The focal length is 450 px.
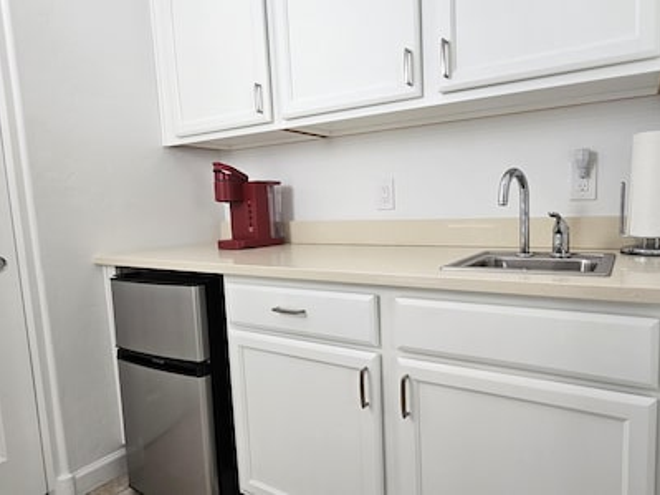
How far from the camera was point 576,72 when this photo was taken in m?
1.01

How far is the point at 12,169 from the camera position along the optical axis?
1.59 meters

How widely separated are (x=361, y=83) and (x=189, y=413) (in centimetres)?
112

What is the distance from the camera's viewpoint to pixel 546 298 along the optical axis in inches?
32.4

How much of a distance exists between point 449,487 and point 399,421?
18 cm

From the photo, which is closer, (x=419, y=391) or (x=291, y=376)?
(x=419, y=391)

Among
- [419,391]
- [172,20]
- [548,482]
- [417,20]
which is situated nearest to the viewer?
[548,482]

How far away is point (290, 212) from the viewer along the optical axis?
1.97m

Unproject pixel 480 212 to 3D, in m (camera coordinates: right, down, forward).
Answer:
(0.51, -0.12, 1.46)

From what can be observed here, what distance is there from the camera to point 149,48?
1906mm

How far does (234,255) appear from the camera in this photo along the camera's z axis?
62.1 inches

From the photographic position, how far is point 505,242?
4.57ft

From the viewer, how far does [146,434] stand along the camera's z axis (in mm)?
1602

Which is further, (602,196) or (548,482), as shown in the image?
(602,196)

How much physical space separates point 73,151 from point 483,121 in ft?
4.62

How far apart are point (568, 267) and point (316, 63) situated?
0.98m

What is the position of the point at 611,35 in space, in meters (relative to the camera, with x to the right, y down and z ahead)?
(0.64, -0.48, 0.94)

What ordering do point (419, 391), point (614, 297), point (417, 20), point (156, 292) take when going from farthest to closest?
1. point (156, 292)
2. point (417, 20)
3. point (419, 391)
4. point (614, 297)

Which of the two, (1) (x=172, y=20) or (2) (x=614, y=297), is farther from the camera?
(1) (x=172, y=20)

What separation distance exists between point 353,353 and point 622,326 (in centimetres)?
62

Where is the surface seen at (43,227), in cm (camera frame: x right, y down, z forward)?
(-92, -6, 163)

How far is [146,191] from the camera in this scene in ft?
6.25

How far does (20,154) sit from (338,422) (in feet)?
4.31
